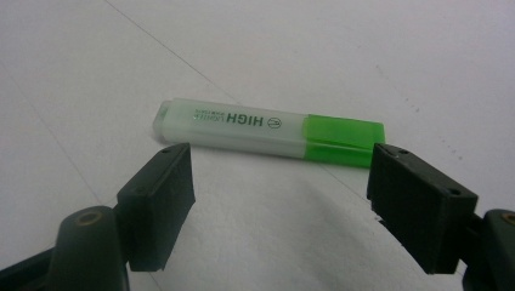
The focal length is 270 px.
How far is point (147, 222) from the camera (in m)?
0.066
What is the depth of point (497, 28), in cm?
20.5
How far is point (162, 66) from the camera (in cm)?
18.3
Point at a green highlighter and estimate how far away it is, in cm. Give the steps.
Pixel: (307, 136)
Edge pixels: (266, 153), (271, 110)
Span in the image = sqrt((271 - 266)^2 + (153 - 110)^2) = 43 px
True span: about 2.2 cm
Depth = focal length * true span / span in the image = 270 * 2.2 / 43 = 13.8 cm
